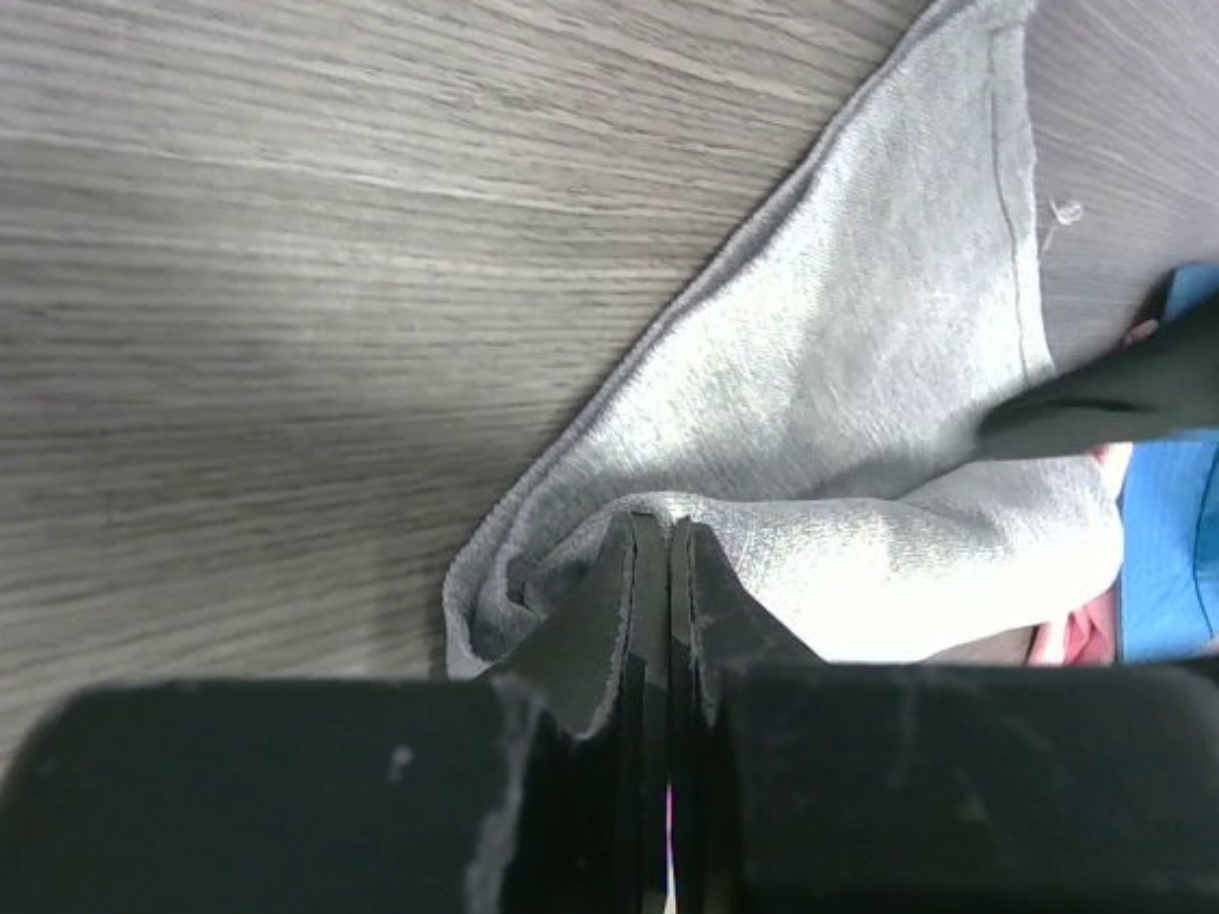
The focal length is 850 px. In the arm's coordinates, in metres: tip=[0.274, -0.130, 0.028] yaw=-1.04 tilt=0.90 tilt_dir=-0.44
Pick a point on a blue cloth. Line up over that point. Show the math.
Blue cloth: pixel (1217, 523)
Spot straight below the gripper: (602, 501)
Offset right in the image ≈ 0.332 m
Offset up in the image ≈ -0.123 m
Image right, in the arm's axes = (cos(yaw), sin(yaw)) = (cos(-1.04), sin(-1.04)) = (0.506, -0.862)
Image up, in the arm's axes = (-sin(yaw), cos(yaw)) = (0.862, 0.506)
Move = offset right × image right + offset up × image up = 0.332 × (0.506, -0.862) + (-0.123) × (0.862, 0.506) = (0.062, -0.348) m
New position = tip + move = (0.274, -0.130) + (0.062, -0.348) = (0.336, -0.478) m
Length of the move = √(0.062² + (-0.348)²) = 0.353 m
Lined up to begin with (within 0.02 m)? 0.353 ≥ 0.02, so no
